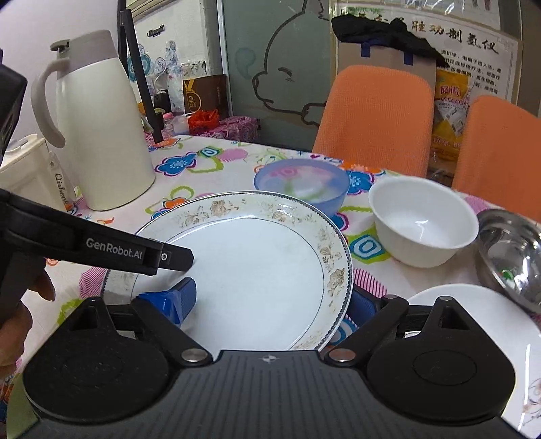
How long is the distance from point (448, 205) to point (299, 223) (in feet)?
0.608

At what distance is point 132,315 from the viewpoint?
0.078m

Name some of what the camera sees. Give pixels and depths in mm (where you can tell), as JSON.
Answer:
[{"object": "white bowl", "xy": [423, 223], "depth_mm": 258}, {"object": "white container", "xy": [27, 169]}, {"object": "translucent blue bowl", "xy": [301, 186]}, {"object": "tall cream thermos", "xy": [101, 135], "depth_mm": 276}, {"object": "floral-rimmed white plate", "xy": [257, 270], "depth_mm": 167}, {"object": "steel bowl", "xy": [514, 250]}]

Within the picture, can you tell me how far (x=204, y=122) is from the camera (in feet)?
4.537

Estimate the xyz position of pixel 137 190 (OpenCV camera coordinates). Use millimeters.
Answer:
(-207, -47, 353)

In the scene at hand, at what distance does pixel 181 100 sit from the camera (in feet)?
5.947

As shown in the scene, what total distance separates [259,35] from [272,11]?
18.5 centimetres

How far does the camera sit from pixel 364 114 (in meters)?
0.738

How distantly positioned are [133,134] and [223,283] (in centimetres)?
29.1

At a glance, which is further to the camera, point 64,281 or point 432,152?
point 432,152

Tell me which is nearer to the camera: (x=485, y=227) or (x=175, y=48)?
(x=485, y=227)

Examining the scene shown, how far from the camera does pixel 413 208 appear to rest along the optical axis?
26.5 cm

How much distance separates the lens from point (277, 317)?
13.9cm

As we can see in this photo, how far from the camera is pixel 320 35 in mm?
1090

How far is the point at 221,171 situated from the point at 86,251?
33.2cm

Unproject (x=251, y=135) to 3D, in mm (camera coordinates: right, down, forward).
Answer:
(-122, -538, 1548)

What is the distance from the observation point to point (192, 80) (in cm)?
141.7

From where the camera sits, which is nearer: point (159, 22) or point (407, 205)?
point (407, 205)
